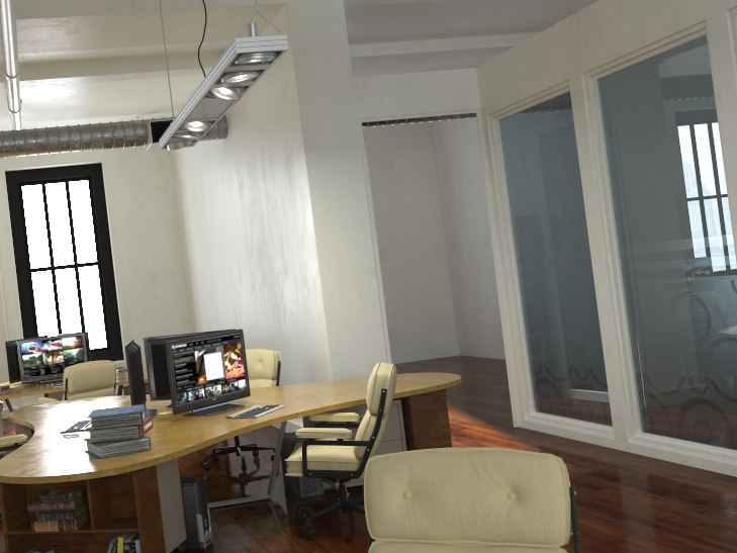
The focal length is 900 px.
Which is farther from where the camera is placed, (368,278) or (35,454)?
(368,278)

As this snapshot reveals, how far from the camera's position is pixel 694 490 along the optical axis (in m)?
6.17

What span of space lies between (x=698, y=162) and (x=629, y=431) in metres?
2.16

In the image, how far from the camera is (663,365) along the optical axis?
709cm

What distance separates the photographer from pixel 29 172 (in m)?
14.0

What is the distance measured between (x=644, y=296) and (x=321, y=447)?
2.83m

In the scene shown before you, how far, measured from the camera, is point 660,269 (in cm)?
700

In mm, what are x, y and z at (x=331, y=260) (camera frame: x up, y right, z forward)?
(147, -348, 8264)

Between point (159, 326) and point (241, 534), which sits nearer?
point (241, 534)

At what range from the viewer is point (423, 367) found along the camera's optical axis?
14.9 meters

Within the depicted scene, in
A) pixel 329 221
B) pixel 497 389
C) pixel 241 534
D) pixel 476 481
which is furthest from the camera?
pixel 497 389

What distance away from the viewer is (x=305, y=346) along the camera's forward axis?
29.0 feet

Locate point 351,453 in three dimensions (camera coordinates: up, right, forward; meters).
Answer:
(-1.10, -0.11, 5.66)

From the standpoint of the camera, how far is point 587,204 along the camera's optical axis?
297 inches

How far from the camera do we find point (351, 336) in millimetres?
8309

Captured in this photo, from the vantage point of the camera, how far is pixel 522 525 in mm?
2743

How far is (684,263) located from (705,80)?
4.08 ft

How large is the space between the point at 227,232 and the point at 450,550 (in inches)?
352

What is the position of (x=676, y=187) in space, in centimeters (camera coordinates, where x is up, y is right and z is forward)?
(62, 208, 675)

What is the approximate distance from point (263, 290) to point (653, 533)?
5625mm

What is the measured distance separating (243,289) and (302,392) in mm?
4213

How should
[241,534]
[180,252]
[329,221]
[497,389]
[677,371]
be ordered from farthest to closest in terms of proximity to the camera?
1. [180,252]
2. [497,389]
3. [329,221]
4. [677,371]
5. [241,534]

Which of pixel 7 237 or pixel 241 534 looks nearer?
pixel 241 534
